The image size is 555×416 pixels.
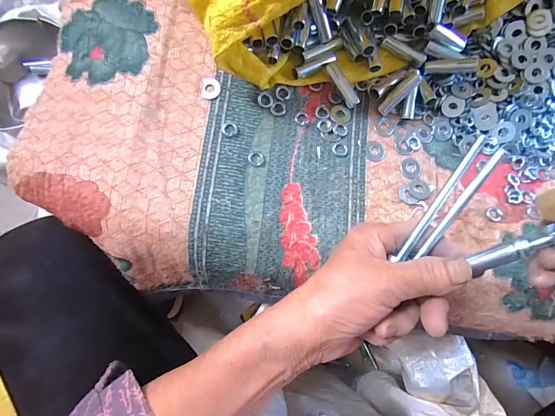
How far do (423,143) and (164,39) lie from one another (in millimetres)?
248

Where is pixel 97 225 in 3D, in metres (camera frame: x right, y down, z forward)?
(-0.140, 0.013, 0.251)

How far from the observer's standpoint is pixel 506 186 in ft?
0.970

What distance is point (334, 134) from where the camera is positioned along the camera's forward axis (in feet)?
0.944

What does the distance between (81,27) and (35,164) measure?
0.132 metres

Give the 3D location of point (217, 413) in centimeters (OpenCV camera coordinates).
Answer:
(-3.7, 12.9, 20.2)

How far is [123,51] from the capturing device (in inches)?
10.89

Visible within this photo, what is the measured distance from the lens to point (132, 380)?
219 millimetres

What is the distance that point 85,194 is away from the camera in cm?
25.3

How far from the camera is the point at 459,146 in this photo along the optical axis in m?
0.299

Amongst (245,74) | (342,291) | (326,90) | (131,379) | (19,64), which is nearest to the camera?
(342,291)

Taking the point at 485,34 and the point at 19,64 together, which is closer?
the point at 485,34

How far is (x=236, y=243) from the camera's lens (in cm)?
25.9

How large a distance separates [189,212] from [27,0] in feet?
1.372

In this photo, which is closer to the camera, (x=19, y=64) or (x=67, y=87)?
(x=67, y=87)

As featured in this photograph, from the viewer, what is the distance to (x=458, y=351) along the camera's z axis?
350 mm

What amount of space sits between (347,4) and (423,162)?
0.512ft

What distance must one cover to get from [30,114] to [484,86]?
40.4cm

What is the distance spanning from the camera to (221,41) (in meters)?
0.219

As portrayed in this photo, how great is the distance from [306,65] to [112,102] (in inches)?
6.56

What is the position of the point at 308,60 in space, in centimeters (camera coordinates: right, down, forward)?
(2.7, -13.0, 28.5)

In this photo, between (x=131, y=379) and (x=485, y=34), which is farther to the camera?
(x=485, y=34)

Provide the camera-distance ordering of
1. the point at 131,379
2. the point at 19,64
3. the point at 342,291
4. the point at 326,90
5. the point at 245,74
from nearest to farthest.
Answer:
the point at 342,291 → the point at 131,379 → the point at 245,74 → the point at 326,90 → the point at 19,64
